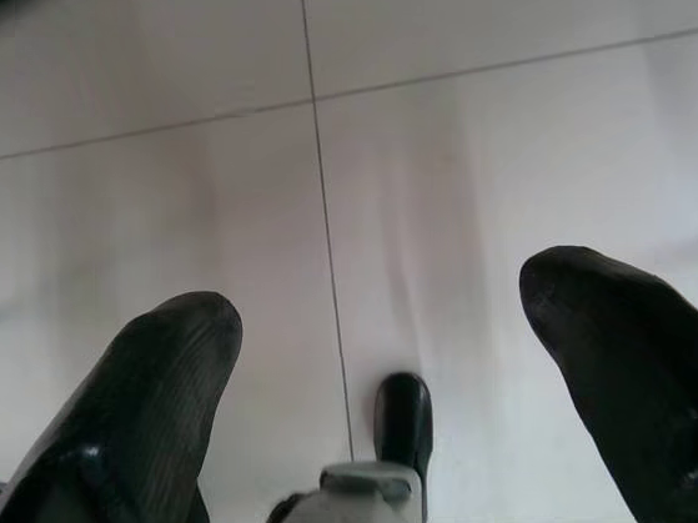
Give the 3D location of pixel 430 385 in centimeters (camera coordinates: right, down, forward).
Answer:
(9.9, 15.2, 62.7)

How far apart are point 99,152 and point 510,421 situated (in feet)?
2.377

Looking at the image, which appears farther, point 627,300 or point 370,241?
point 370,241

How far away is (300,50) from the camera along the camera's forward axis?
0.719 metres

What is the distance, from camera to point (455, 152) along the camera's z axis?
0.650 metres

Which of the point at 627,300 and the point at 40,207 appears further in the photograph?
the point at 40,207

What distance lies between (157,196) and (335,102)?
316 millimetres

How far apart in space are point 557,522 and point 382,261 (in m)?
0.364

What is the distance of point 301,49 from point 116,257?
0.425 metres

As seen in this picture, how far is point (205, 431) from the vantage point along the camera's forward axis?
3.27 inches

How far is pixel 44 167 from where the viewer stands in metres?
0.799

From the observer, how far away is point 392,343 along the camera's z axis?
63.8 cm

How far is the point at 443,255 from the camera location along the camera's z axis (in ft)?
2.096

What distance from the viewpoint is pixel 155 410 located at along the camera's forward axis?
0.217 feet

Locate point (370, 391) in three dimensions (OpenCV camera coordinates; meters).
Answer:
(0.026, 0.163, 0.637)

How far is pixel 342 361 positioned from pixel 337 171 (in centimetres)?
25.1

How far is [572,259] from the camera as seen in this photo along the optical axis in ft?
0.300

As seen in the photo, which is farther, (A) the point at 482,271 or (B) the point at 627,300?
(A) the point at 482,271

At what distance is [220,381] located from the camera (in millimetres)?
92

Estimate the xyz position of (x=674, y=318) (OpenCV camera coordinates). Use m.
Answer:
(0.044, 0.008, 0.069)

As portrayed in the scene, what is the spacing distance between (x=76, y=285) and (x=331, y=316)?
1.372 ft
